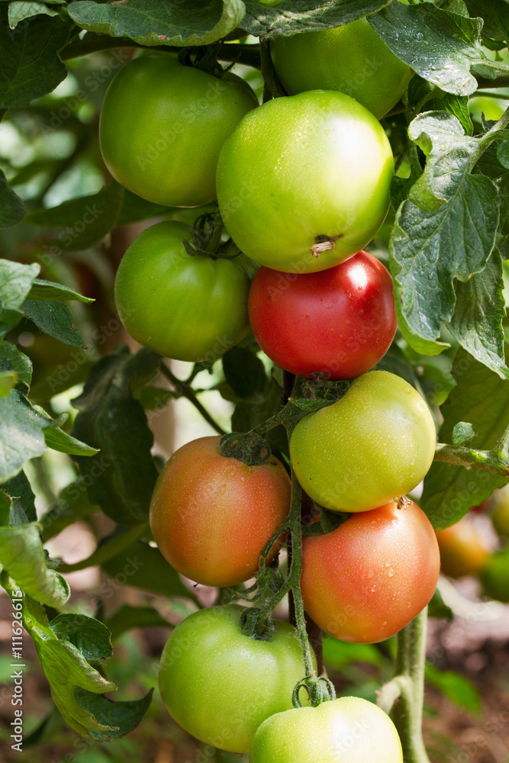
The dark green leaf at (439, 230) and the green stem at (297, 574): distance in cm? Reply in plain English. 16.8cm
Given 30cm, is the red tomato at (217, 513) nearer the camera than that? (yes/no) no
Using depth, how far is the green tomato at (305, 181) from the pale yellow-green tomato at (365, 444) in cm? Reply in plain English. The distance is about 11.6cm.
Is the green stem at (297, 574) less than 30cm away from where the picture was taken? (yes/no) no
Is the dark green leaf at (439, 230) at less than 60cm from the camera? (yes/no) yes
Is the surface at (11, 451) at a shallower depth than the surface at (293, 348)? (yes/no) yes
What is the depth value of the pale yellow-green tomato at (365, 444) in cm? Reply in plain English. Looks like 45.1cm.
